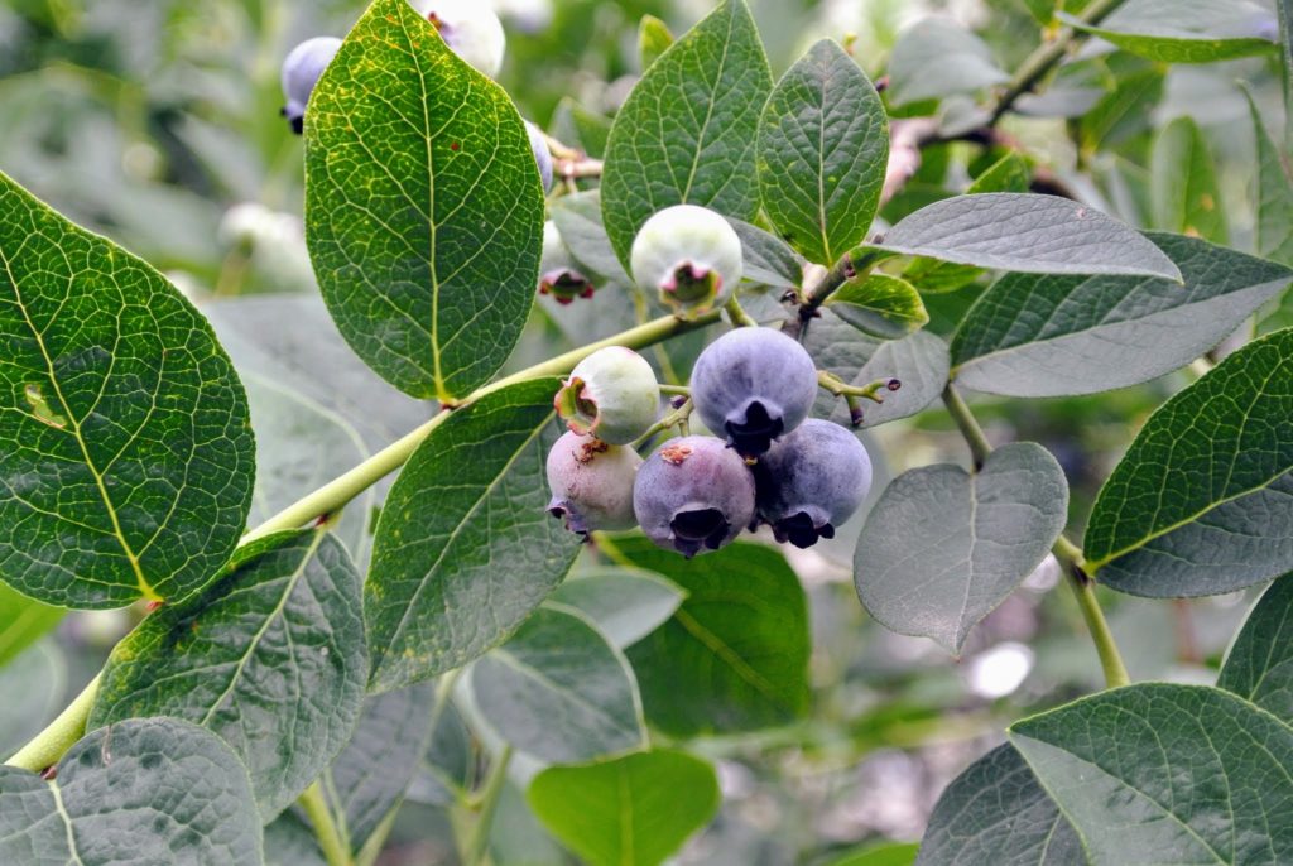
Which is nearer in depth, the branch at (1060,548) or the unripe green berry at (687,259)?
unripe green berry

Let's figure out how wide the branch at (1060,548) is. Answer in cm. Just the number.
0.3

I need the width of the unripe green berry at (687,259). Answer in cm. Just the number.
1.3

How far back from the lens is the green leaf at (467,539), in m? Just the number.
0.234

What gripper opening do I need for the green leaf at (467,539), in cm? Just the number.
2.4

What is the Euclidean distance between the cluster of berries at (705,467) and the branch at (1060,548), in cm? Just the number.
6.2

